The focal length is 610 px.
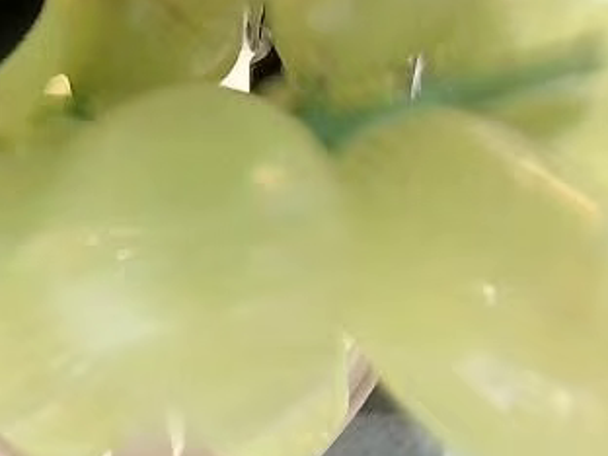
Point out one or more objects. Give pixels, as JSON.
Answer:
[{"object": "grapes", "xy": [285, 228]}]

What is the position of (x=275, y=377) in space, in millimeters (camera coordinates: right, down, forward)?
(-4, 17, 72)

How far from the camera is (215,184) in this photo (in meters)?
0.061

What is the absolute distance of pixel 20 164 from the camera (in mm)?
63

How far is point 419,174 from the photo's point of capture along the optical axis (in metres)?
0.072

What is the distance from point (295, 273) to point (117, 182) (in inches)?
0.83

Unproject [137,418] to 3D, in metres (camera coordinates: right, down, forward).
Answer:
(-0.020, 0.023, 0.073)

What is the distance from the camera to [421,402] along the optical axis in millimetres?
70

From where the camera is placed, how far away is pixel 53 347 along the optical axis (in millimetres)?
61

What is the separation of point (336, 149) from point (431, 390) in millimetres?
29

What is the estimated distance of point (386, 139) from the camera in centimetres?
7.5

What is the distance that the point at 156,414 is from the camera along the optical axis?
0.073m

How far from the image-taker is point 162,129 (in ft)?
0.208

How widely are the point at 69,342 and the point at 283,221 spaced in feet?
0.082
